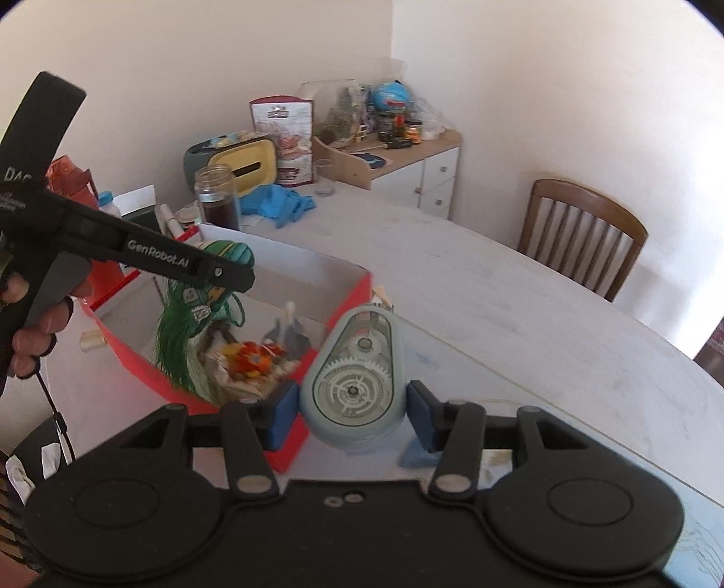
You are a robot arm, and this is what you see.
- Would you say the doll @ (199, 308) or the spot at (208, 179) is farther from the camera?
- The spot at (208, 179)
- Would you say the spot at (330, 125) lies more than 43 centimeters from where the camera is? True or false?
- True
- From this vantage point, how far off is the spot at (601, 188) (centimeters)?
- Roughly 87.7 centimeters
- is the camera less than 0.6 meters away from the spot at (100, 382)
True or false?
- True
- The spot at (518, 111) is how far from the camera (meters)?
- Roughly 0.929 meters
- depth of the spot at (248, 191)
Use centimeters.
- Roughly 71.6 centimeters
